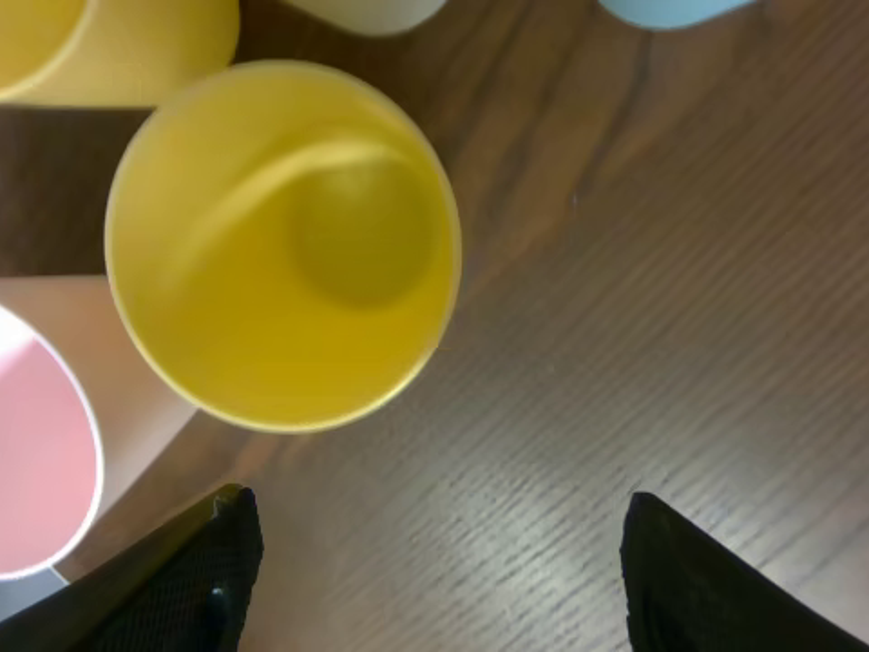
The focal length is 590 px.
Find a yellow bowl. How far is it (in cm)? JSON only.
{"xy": [283, 245], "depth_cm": 18.9}
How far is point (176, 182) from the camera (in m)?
0.138
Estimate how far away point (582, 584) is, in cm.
22.1
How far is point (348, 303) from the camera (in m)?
0.199
